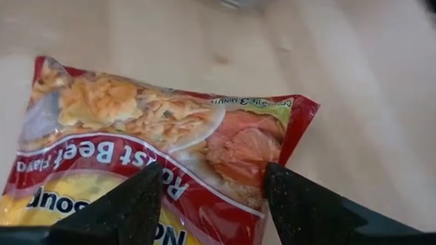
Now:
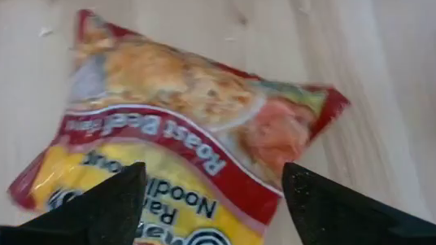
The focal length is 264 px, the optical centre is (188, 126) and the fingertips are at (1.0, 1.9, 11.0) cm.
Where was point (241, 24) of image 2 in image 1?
[221, 63]
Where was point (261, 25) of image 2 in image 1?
[241, 63]
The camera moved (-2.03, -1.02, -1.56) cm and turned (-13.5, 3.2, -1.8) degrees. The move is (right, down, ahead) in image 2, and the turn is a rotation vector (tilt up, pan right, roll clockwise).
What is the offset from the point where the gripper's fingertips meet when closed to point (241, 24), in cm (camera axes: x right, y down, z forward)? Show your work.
Same point in image 1: (221, 63)
Lens distortion: small
With the camera's turn undone = (221, 63) rotated by (13.5, -3.2, 1.8) degrees = (211, -6)
Shift in x = 211 − 241 = -30 px
Pixels from centre = 211 − 188 = 23 px
Depth = (focal length × move right − pixels from centre × move ahead) / shift = (264 × (-2.03) − 23 × (-1.56)) / (-30) = (-535.92 − (-35.88)) / (-30) = -500.04 / (-30) = 16.7 cm
Right of the camera = (x − centre x) × depth / focal length = (241 − 188) × 16.7 / 264 = 3.4 cm
Down from the camera = (y − centre y) × depth / focal length = (24 − 126) × 16.7 / 264 = -6.5 cm
Offset = (right, down, depth) − fingertips = (3.4, -6.5, 16.7) − (1.0, 1.9, 11.0) = (2.4, -8.4, 5.7) cm
Between the fingers? no
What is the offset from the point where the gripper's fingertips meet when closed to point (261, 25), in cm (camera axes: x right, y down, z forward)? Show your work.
Same point in image 1: (241, 63)
Lens distortion: small
With the camera's turn undone = (241, 63) rotated by (13.5, -3.2, 1.8) degrees = (233, -5)
Shift in y = -5 − 25 = -30 px
Pixels from centre = -5 − 126 = -131 px
Depth = (focal length × move down − pixels from centre × move ahead) / shift = (264 × (-1.02) − (-131) × (-1.56)) / (-30) = (-269.28 − 204.36) / (-30) = -473.64 / (-30) = 15.8 cm
Right of the camera = (x − centre x) × depth / focal length = (261 − 188) × 15.8 / 264 = 4.4 cm
Down from the camera = (y − centre y) × depth / focal length = (25 − 126) × 15.8 / 264 = -6.0 cm
Offset = (right, down, depth) − fingertips = (4.4, -6.0, 15.8) − (1.0, 1.9, 11.0) = (3.4, -7.9, 4.8) cm
Between the fingers? no
